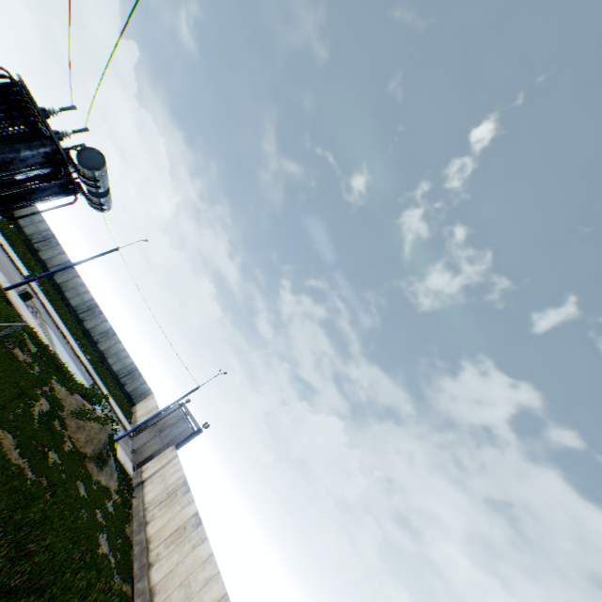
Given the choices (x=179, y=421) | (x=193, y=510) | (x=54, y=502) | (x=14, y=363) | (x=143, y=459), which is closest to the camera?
(x=54, y=502)

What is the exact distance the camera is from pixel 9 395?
13.3 meters

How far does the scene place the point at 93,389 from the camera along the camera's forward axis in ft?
68.5

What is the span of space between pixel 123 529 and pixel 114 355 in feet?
108

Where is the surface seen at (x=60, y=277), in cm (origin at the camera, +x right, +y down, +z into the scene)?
(-3366, -323, 4216)

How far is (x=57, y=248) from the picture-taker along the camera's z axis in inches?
1663

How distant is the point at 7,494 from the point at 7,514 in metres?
0.70

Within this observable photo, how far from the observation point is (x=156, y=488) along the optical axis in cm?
2158

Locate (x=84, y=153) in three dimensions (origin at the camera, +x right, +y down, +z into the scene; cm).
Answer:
(-688, -467, 955)

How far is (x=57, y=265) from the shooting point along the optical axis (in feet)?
138

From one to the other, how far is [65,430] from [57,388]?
8.43ft

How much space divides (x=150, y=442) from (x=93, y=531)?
1746 centimetres

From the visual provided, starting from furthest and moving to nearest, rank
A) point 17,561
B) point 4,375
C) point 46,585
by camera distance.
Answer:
point 4,375 → point 46,585 → point 17,561

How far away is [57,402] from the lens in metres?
17.3

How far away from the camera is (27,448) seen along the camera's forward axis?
12500 millimetres

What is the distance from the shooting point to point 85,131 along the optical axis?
1004 centimetres

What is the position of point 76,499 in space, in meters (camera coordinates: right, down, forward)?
(-10.51, 9.28, 14.10)

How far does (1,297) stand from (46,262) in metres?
27.2

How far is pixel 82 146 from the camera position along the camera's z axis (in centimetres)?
1198

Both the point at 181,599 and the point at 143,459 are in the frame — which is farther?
the point at 143,459

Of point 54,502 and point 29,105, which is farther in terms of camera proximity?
point 54,502

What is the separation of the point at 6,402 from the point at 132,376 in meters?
35.9
